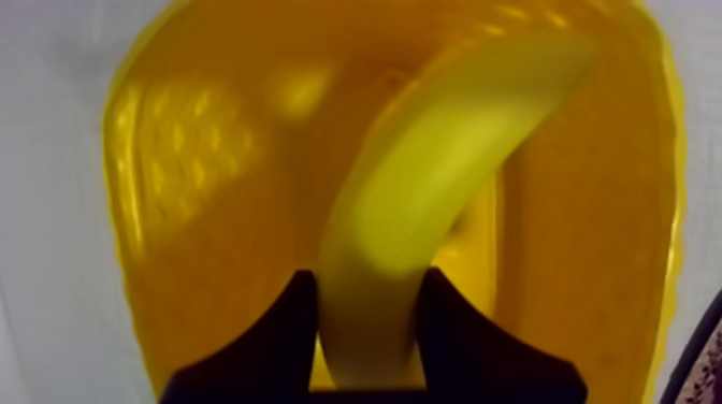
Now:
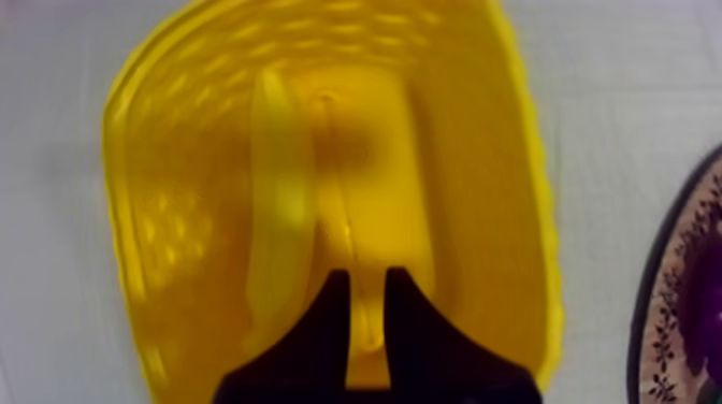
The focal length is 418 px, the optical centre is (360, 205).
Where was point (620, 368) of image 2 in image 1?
out of view
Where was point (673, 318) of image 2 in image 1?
[711, 377]
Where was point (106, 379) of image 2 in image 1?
[115, 357]
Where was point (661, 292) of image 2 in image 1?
[708, 350]
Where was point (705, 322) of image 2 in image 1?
out of view
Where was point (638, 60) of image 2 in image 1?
out of view
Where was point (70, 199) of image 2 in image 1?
[76, 159]
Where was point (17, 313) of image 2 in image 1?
[20, 273]
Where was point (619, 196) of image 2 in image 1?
[696, 244]
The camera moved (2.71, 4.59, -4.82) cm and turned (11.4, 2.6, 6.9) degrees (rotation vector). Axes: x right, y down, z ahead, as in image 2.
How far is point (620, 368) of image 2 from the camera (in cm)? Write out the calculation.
Match in image 1: out of view, so can't triangulate
Depth by eye: about 24.2 cm
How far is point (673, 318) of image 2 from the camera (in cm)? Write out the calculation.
Match in image 1: (711, 377)
Lens distortion: too large to triangulate
Depth by eye: about 23.3 cm
